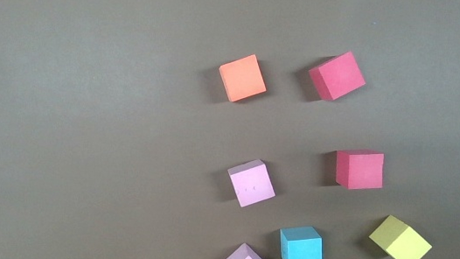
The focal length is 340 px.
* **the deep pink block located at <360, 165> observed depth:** 57.6 cm.
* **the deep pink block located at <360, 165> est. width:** 7.5 cm.
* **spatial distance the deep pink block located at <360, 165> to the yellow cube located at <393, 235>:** 14.8 cm.
